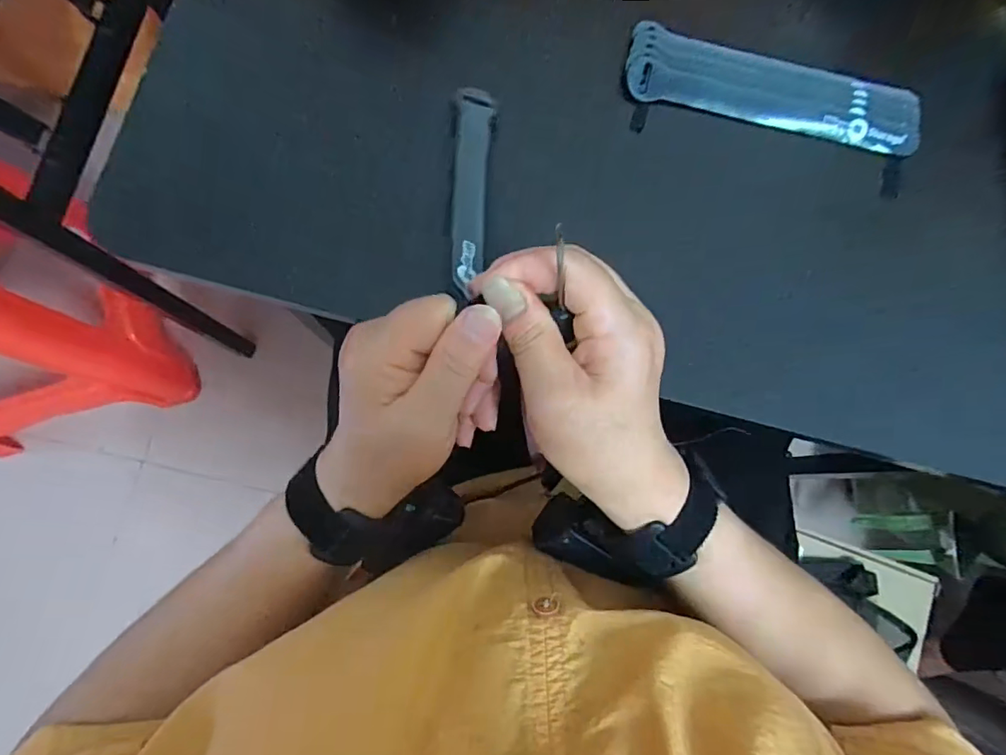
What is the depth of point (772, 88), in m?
0.345
